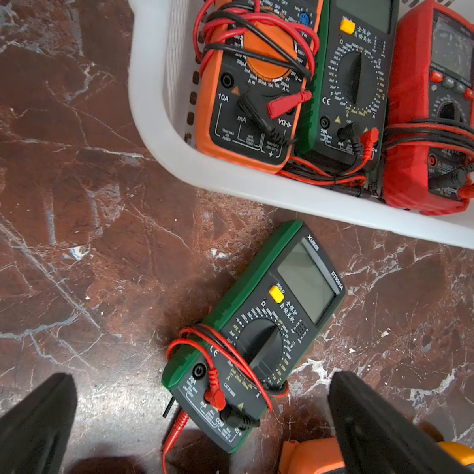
Query: Which side of the green-and-black multimeter seen at (254, 336), right or left in the image, would need padding to protect it from a sideways knock against the dark green multimeter seen at (353, 74)? Return JSON.
Result: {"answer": "right"}
Query: Which edge should a side-to-side scan start from, right or left, if the green-and-black multimeter seen at (254, 336) is meant to come after the red multimeter seen at (431, 107)? Return JSON.
Result: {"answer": "right"}
Query: Would it be wrong to deny that the red multimeter seen at (431, 107) is to the right of the orange-and-black multimeter seen at (251, 81), from the camera's perspective? Return JSON.
Result: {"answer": "yes"}
Query: After an up-down flip of the picture, where would the orange-and-black multimeter seen at (251, 81) sit relative to the dark green multimeter seen at (353, 74): right or left? Return JSON.
Result: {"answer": "left"}
